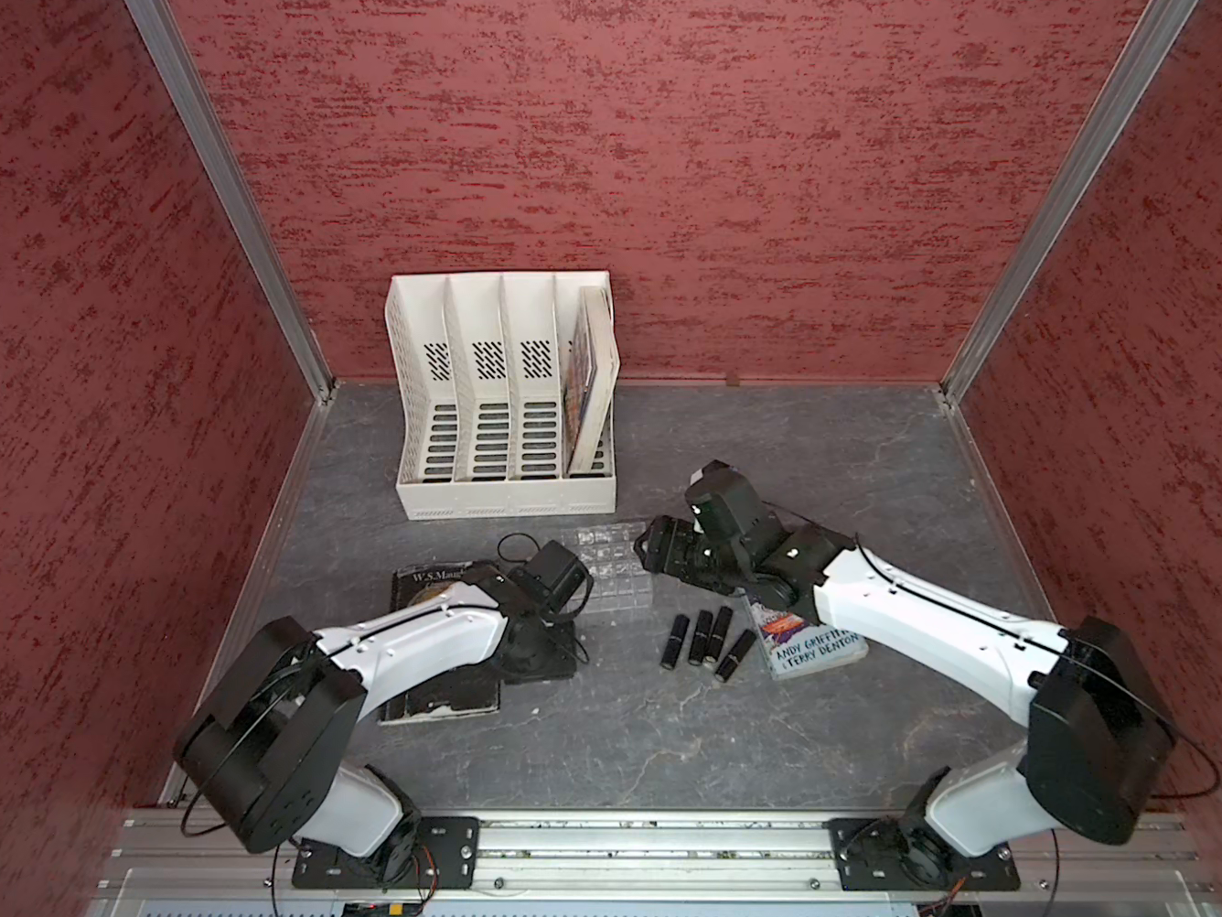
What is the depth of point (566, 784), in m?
0.805
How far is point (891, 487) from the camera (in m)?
1.097
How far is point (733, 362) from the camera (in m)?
1.238
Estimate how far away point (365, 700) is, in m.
0.453
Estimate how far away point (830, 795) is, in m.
0.800
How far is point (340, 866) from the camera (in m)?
0.742
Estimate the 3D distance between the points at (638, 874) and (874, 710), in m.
0.365
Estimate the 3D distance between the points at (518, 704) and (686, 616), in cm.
25.9
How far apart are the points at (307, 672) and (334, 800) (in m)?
0.132
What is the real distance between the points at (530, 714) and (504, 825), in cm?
12.7
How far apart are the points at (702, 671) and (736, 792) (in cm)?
15.0
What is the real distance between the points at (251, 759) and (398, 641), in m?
0.120
